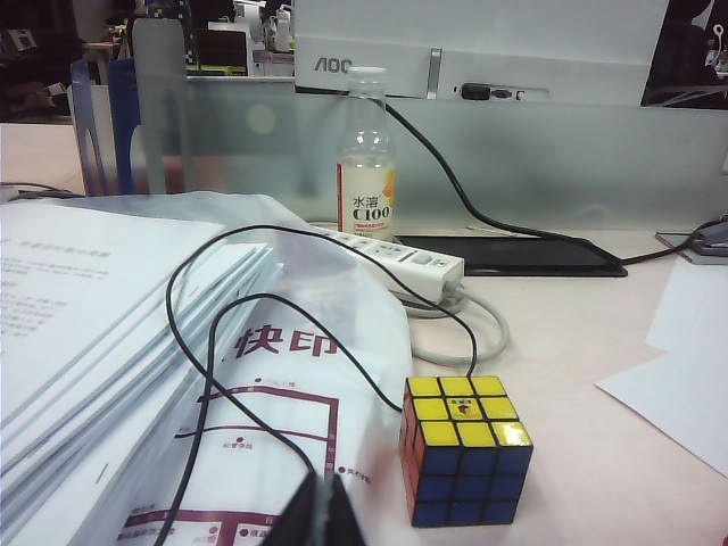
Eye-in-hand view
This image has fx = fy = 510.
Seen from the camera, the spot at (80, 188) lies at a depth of 77.0 centimetres.
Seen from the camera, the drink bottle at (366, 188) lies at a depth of 55.6 centimetres.
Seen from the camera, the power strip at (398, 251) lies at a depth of 51.1 centimetres.
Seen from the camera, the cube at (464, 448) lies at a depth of 25.9 centimetres.
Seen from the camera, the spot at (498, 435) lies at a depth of 26.7 centimetres.
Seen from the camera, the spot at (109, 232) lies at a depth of 41.2 centimetres.
